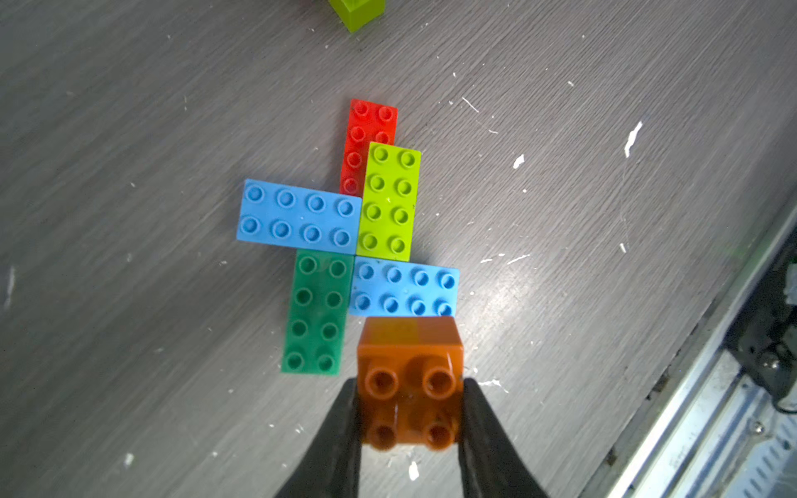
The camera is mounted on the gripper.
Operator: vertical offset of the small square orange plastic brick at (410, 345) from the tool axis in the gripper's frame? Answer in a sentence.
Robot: Jog 2.6cm up.
